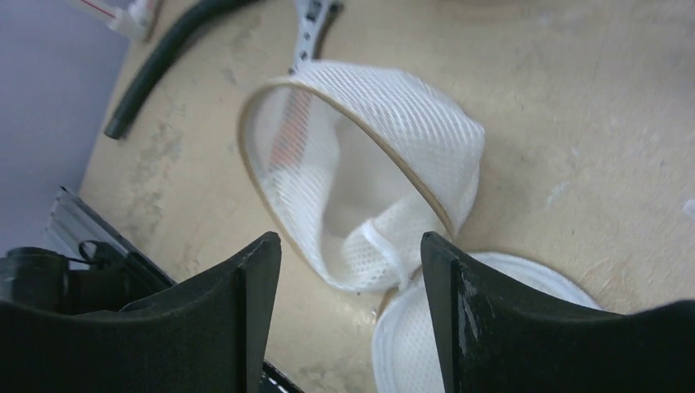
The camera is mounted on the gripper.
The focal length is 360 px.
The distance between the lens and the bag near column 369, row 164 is 28.6 cm.
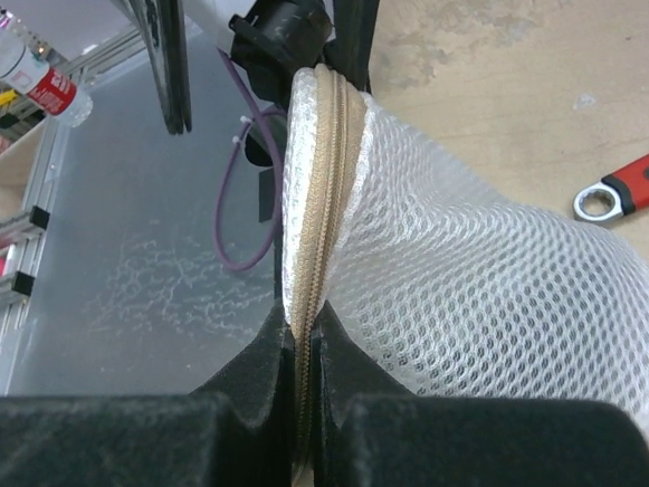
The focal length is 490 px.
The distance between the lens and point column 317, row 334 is 10.8 cm.
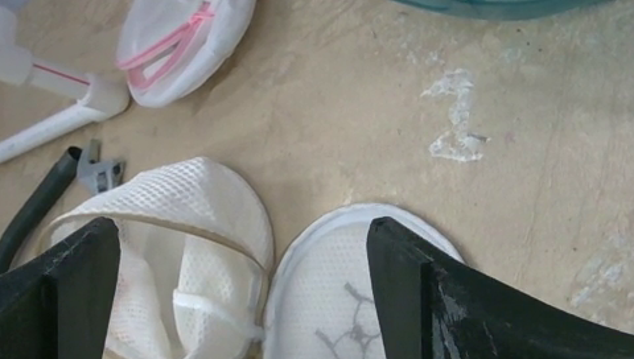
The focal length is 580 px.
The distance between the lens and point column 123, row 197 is 39.0 cm.
